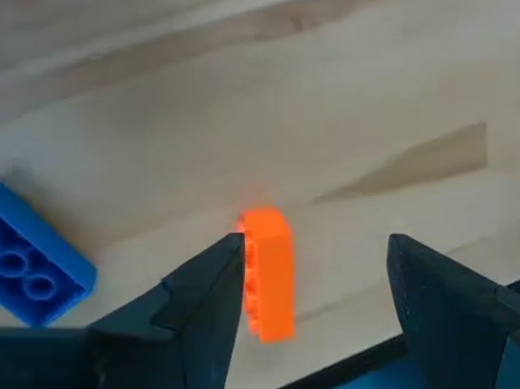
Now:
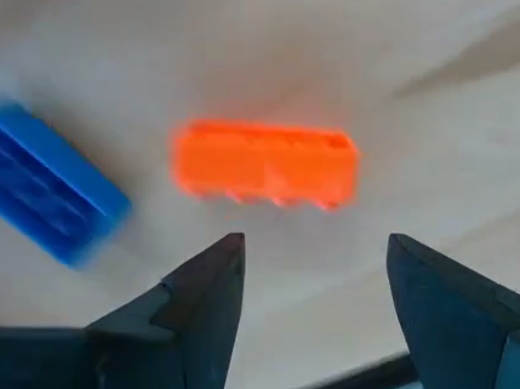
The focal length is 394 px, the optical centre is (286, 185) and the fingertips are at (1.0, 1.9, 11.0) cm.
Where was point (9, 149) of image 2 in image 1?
out of view
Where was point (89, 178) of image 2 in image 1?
[63, 250]
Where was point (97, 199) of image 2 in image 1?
[67, 267]
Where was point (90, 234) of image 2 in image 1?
[60, 300]
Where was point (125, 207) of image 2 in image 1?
[92, 274]
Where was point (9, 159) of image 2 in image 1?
out of view
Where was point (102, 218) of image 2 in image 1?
[72, 285]
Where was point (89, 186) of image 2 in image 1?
[59, 254]
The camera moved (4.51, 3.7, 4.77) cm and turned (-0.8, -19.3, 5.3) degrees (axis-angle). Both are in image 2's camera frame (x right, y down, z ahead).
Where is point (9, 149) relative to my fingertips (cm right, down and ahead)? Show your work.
Same point in image 1: out of view, so can't triangulate
Depth by eye ≈ 14.7 cm
Right of the camera ≈ -10.5 cm
Down from the camera ≈ -1.4 cm
From the fingertips = (right, down, depth) - fingertips = (-10.5, -1.4, 14.7) - (1.0, 1.9, 11.0) = (-11.5, -3.3, 3.7) cm
Would closing now pinch that exact spot? no
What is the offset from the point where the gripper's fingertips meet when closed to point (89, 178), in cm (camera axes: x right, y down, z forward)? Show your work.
Same point in image 1: (63, 250)
Lens distortion: small
Without the rotation = (63, 250) rotated by (0.8, 19.3, -5.3) degrees = (221, 250)
Parallax in x = 221 - 89 = 132 px
Pixels from centre = 221 - 286 = -65 px
Depth = (focal length * move right - pixels from centre * move ahead) / parallax = (394 * 4.51 - (-65) * 4.77) / 132 = (1776.94 - (-310.05)) / 132 = 2086.99 / 132 = 15.8 cm
Right of the camera = (x - centre x) * depth / focal length = (89 - 286) * 15.8 / 394 = -7.9 cm
Down from the camera = (y - centre y) * depth / focal length = (178 - 185) * 15.8 / 394 = -0.3 cm
From the fingertips = (right, down, depth) - fingertips = (-7.9, -0.3, 15.8) - (1.0, 1.9, 11.0) = (-8.9, -2.2, 4.8) cm
Would closing now pinch that exact spot? no
